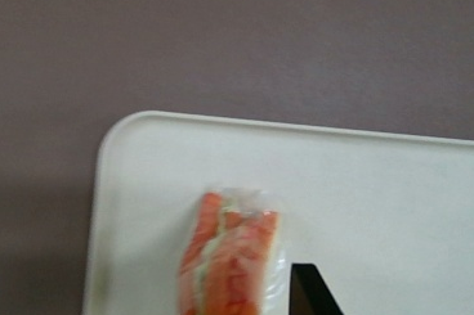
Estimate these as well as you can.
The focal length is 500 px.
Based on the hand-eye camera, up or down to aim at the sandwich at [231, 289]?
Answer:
down
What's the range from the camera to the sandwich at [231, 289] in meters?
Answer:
0.249m
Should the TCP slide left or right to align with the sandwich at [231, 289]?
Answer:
right
